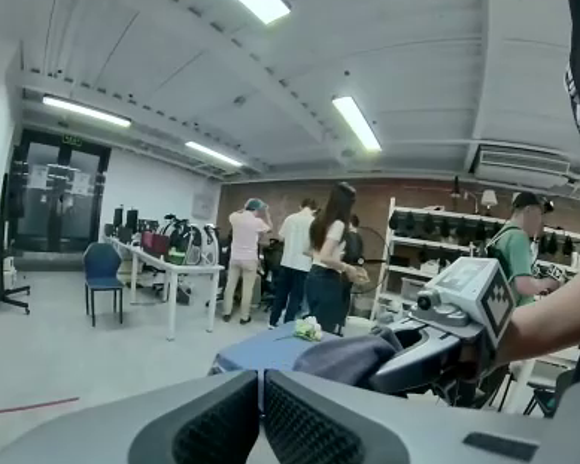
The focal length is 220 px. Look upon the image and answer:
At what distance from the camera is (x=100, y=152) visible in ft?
13.068

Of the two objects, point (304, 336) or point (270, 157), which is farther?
point (270, 157)

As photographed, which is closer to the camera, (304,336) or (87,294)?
(304,336)

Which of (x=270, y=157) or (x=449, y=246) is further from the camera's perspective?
(x=270, y=157)

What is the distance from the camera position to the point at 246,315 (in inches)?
111.45

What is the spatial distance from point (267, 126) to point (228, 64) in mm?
1782

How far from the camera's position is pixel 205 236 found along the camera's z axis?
88.51 inches

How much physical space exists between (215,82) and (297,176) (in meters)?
2.805

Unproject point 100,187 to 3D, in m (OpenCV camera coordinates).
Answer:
(-4.190, -1.125, 4.025)

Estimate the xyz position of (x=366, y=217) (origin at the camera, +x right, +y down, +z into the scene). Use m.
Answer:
(1.457, -0.297, 4.299)

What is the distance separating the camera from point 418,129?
3.054 meters

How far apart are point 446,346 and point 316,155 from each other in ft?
15.796

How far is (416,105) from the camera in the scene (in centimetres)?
253.6

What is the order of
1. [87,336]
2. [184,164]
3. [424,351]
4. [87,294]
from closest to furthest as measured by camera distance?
[424,351], [87,336], [87,294], [184,164]

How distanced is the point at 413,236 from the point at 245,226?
2.474 m

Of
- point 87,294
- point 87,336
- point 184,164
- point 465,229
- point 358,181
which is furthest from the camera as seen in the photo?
point 184,164

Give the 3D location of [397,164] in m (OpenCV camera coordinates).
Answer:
(2.049, -1.294, 4.145)

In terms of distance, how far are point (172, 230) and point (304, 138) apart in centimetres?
289.0

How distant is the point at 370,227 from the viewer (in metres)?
4.212

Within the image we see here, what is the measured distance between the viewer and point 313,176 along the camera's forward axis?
4.872m

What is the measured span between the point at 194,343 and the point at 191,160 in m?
4.815

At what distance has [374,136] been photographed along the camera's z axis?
278.1 centimetres

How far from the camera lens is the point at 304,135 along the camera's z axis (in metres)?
3.912
